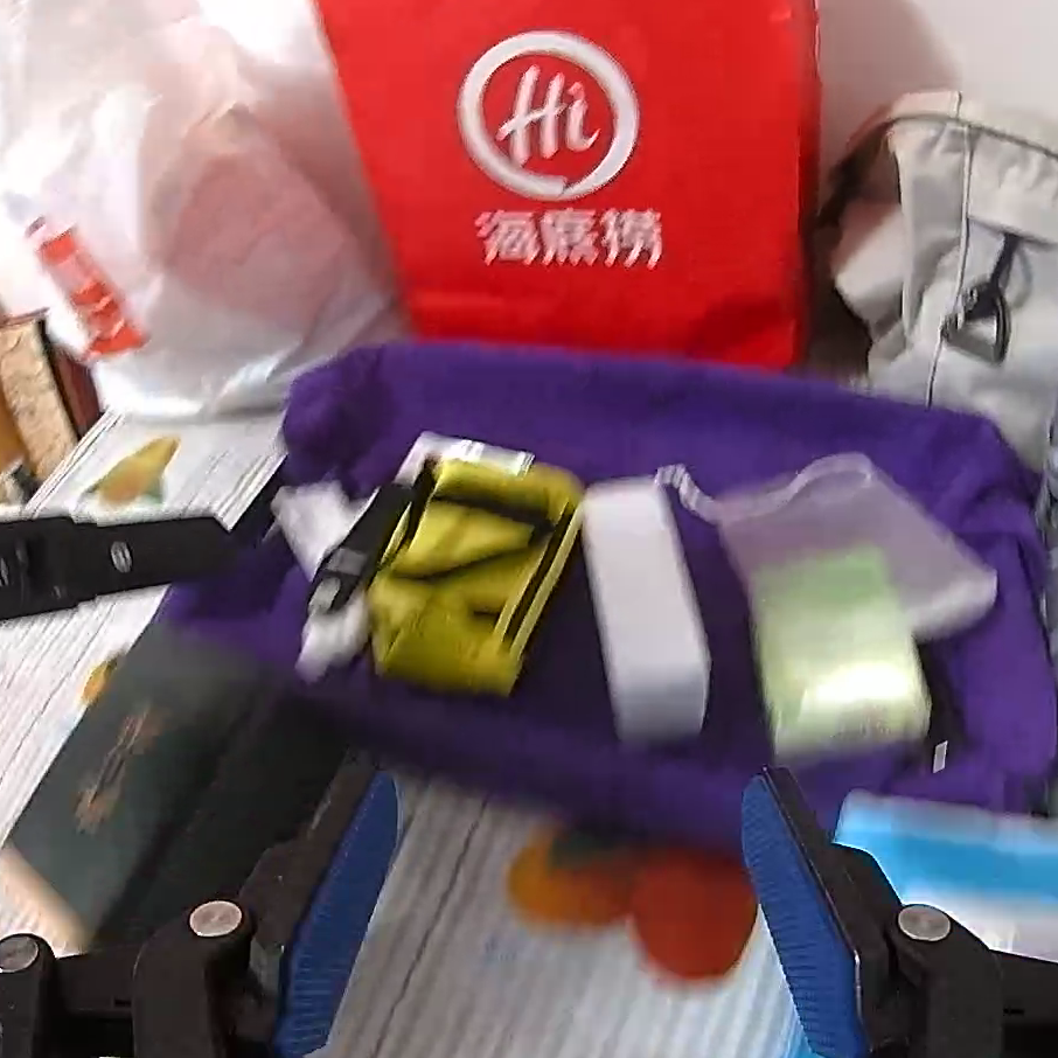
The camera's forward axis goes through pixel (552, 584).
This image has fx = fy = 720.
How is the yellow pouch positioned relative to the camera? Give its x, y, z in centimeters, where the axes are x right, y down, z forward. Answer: (-3.8, -0.4, 28.3)
